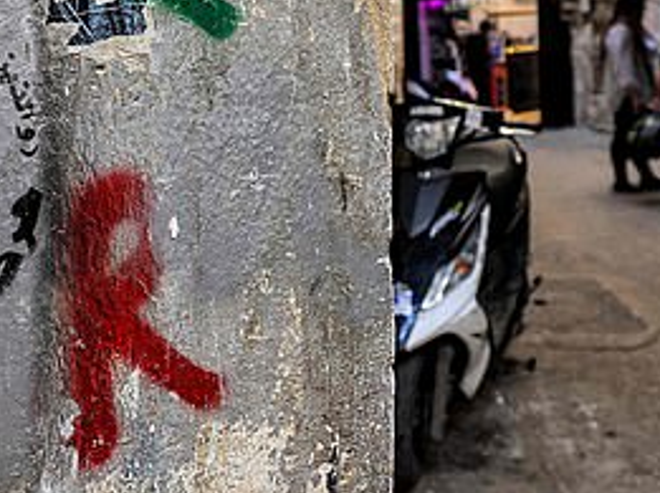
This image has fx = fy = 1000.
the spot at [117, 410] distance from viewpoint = 1.3 metres
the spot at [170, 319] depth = 1.3 metres
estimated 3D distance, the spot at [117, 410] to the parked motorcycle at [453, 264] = 1.5 metres
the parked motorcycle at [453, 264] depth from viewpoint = 2.6 metres
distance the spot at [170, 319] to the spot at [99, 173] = 0.2 metres
